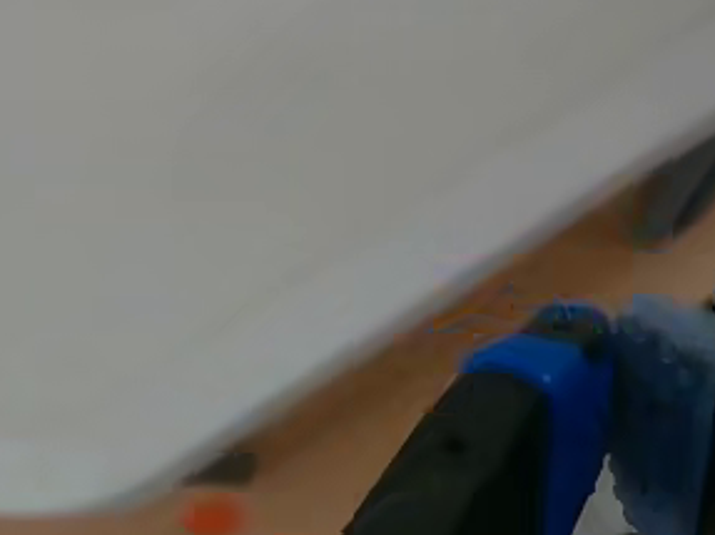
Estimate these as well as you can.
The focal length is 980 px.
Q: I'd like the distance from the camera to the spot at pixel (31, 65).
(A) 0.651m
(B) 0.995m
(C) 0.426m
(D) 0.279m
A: D
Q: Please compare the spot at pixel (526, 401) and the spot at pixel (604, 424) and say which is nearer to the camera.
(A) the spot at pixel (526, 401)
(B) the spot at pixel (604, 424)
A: A
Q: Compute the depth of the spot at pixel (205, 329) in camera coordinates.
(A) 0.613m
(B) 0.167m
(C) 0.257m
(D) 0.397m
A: C
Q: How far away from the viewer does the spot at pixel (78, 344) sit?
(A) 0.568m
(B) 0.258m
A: B
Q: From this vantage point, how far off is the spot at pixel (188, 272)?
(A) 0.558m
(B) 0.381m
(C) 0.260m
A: C
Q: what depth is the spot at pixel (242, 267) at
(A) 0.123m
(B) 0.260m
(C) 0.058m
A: B
